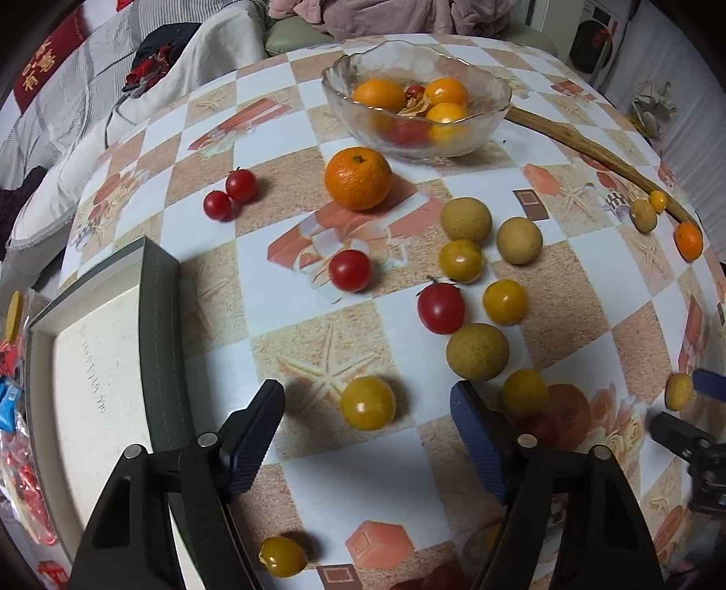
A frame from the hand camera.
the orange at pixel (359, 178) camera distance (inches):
5.1
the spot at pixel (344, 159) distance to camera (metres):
0.130
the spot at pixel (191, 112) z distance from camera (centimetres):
21.4
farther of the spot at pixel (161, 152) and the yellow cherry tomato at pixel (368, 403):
spot at pixel (161, 152)
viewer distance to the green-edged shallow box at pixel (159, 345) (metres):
0.112
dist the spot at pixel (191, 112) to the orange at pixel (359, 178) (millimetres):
267
